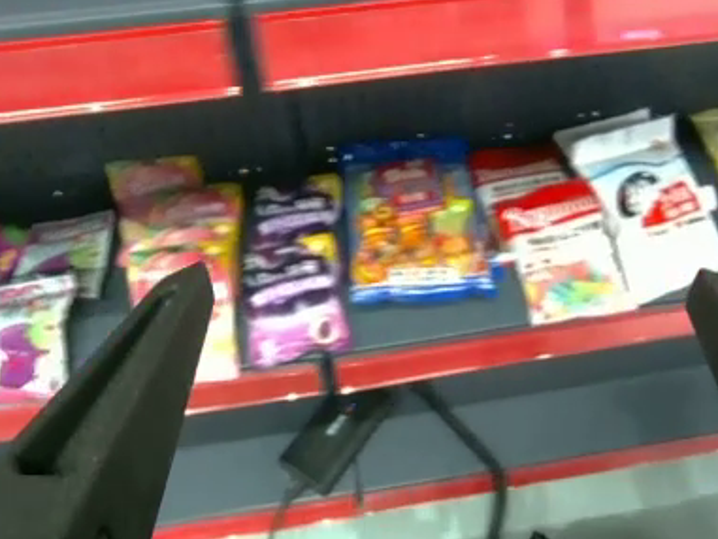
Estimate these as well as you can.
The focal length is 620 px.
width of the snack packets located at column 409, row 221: 165 mm
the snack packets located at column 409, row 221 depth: 742 mm
